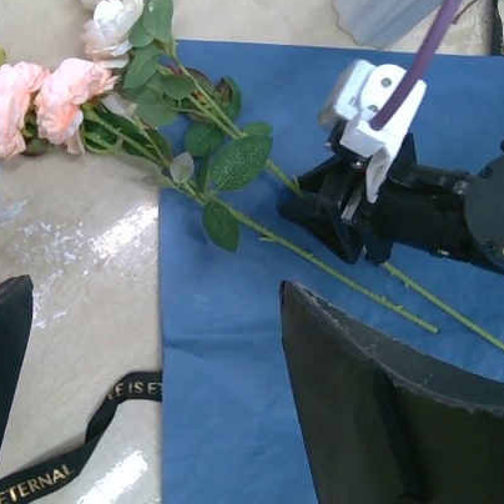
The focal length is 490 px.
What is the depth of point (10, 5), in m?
0.431
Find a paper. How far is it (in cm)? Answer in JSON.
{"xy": [232, 447], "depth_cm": 39.7}
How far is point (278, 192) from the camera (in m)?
0.441
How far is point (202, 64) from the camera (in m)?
0.450
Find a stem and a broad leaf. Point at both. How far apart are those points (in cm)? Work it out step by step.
Stem: at (402, 276), depth: about 43.9 cm
Broad leaf: at (241, 160), depth: about 34.8 cm
Offset in the image plane: about 18.4 cm
Depth offset = 43.9 - 34.8 = 9.1 cm
Distance = sqrt(offset in the image plane^2 + depth offset^2) = sqrt(18.4^2 + 9.1^2) = 20.5 cm
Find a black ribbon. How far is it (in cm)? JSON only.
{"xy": [30, 484], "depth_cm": 36.8}
